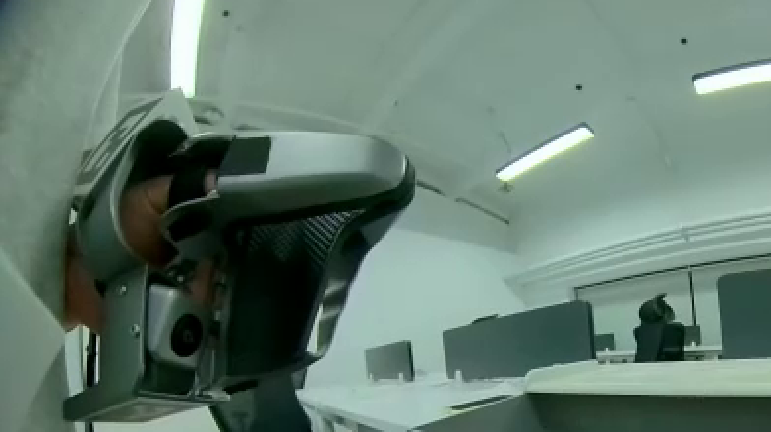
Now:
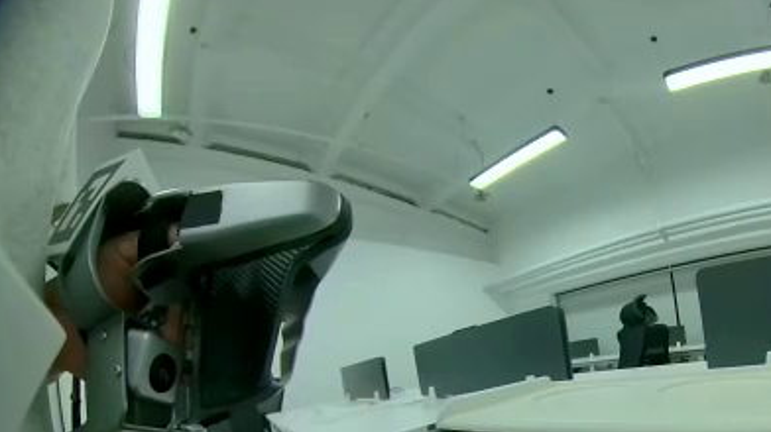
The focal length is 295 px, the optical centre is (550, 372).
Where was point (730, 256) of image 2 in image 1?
[750, 260]
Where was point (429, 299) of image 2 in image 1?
[451, 287]
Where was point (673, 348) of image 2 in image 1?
[689, 347]
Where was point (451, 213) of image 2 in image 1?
[475, 202]
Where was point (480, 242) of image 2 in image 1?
[502, 233]
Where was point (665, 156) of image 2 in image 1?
[691, 157]
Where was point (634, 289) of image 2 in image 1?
[654, 287]
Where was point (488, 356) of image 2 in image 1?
[517, 344]
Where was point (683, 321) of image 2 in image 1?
[700, 321]
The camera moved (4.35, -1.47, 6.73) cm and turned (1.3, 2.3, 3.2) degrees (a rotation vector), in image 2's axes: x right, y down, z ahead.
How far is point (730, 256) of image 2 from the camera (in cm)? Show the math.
Match in image 1: (750, 260)
Lens distortion: too large to triangulate
Depth by eye ≈ 319.9 cm
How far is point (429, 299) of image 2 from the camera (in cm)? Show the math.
Match in image 1: (451, 287)
Lens distortion: small
Without the rotation = (451, 287) rotated by (-1.3, -2.3, -3.2) degrees = (434, 299)
Disparity in x = 434 - 429 = 5 px, too small to triangulate
Depth by eye ≈ 370.1 cm
